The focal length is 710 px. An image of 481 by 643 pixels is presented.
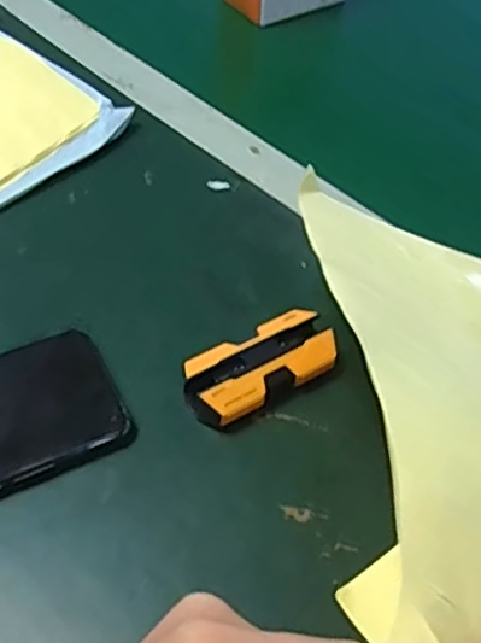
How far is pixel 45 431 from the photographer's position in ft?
1.084

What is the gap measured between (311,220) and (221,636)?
215mm

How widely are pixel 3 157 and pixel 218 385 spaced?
9.46 inches

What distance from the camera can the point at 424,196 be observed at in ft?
3.109

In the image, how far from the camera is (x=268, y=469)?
0.336 metres

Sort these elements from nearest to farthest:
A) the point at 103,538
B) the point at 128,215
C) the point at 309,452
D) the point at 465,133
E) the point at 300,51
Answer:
1. the point at 103,538
2. the point at 309,452
3. the point at 128,215
4. the point at 300,51
5. the point at 465,133

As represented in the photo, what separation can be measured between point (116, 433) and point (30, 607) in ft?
0.271

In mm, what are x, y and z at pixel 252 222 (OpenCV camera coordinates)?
(8, -62, 446)

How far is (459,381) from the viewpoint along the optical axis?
29.5 centimetres

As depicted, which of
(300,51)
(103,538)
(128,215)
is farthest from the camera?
(300,51)

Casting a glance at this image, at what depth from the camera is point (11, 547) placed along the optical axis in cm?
30.4

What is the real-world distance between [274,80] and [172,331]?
411mm

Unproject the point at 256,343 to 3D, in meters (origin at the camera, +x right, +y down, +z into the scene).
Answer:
(0.008, 0.011, 0.359)

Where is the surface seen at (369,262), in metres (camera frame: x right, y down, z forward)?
(0.063, -0.029, 0.347)

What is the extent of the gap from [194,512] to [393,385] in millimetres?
122

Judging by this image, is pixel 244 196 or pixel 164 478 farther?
pixel 244 196

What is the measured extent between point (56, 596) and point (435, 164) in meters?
0.784

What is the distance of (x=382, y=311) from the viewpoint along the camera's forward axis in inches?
12.06

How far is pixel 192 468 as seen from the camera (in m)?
0.333

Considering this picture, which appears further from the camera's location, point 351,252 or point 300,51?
point 300,51

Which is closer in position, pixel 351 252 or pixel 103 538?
pixel 103 538

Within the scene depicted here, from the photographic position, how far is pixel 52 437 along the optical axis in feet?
1.077

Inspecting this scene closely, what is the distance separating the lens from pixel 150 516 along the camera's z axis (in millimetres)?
317
